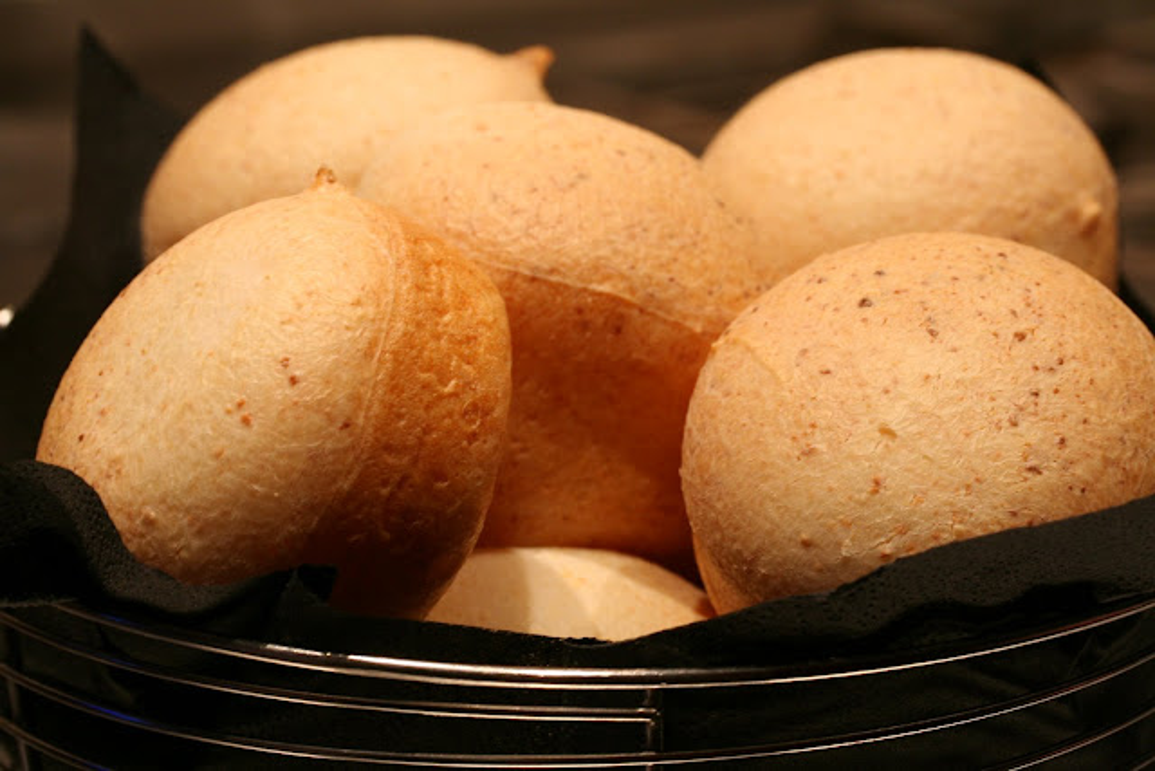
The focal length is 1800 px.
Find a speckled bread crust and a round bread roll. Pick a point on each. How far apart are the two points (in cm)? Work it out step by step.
Speckled bread crust: at (583, 306), depth ≈ 24.2 cm
Round bread roll: at (295, 401), depth ≈ 20.4 cm
Offset in the image plane ≈ 3.5 cm
Depth offset = 24.2 - 20.4 = 3.8 cm
Total distance = sqrt(offset in the image plane^2 + depth offset^2) = sqrt(3.5^2 + 3.8^2) = 5.2 cm
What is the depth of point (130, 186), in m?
0.329
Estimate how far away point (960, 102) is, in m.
0.280
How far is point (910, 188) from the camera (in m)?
0.271
